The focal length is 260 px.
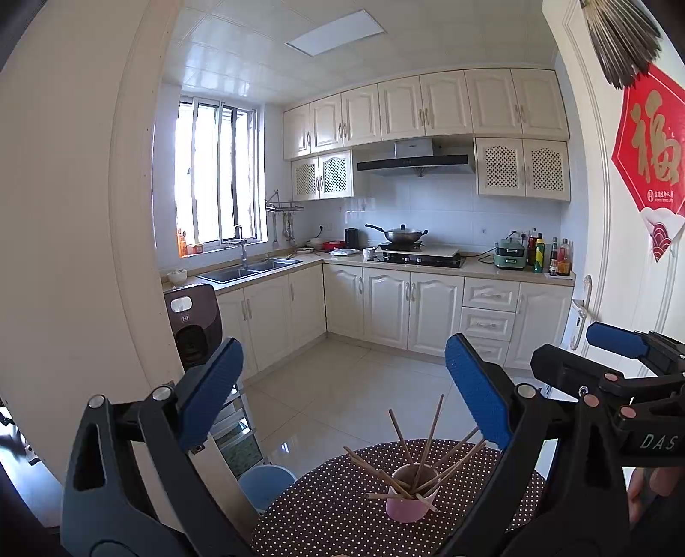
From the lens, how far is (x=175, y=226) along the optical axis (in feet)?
5.561

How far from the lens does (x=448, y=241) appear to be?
7.161 feet

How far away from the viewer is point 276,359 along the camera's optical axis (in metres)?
1.937

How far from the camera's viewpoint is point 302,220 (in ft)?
9.442

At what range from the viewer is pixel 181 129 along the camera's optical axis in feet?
5.540

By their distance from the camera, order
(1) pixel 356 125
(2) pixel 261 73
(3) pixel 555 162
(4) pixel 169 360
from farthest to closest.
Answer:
1. (1) pixel 356 125
2. (2) pixel 261 73
3. (3) pixel 555 162
4. (4) pixel 169 360

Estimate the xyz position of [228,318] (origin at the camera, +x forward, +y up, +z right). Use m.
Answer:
(1.556, -0.356, -0.743)

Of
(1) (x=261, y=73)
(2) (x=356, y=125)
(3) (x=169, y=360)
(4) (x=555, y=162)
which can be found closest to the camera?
(3) (x=169, y=360)

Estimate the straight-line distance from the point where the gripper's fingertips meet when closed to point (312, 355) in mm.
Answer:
2159

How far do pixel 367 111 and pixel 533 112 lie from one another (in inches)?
53.10

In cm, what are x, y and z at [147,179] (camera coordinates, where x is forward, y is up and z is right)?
(24.0, 10.0, -23.7)

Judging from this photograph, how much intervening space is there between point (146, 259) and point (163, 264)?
1754 mm

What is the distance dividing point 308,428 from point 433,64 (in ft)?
8.552

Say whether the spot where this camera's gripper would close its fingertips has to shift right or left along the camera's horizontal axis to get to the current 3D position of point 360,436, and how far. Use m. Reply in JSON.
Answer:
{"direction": "right", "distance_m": 0.088}

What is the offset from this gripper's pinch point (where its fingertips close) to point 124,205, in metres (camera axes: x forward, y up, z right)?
(0.084, 0.100, -0.247)

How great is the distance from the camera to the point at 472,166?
5.884ft

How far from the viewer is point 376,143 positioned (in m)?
2.028

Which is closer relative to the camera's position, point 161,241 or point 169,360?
point 169,360

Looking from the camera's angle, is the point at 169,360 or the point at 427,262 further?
the point at 427,262

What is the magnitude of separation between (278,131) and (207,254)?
148.7 cm

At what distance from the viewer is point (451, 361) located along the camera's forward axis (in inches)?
4.34

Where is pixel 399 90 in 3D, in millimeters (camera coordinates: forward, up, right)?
(1772, 1393, 439)

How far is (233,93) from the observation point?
1877 mm

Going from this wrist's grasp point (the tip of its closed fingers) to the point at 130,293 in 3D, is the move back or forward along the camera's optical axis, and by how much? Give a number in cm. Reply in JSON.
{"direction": "forward", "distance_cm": 9.8}

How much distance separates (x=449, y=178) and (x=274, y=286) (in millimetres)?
1672

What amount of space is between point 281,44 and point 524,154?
183.9 cm
